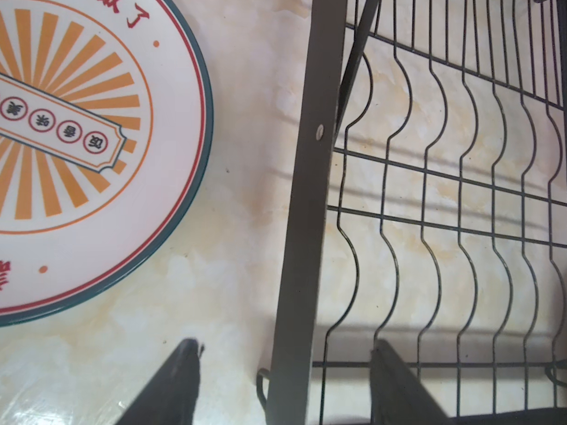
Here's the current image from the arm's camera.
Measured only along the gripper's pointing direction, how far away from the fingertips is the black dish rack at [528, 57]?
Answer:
Roughly 286 mm.
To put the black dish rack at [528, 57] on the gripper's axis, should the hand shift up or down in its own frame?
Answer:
Up.
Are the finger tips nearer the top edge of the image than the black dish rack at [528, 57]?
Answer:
No.
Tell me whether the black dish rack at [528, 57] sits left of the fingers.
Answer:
no
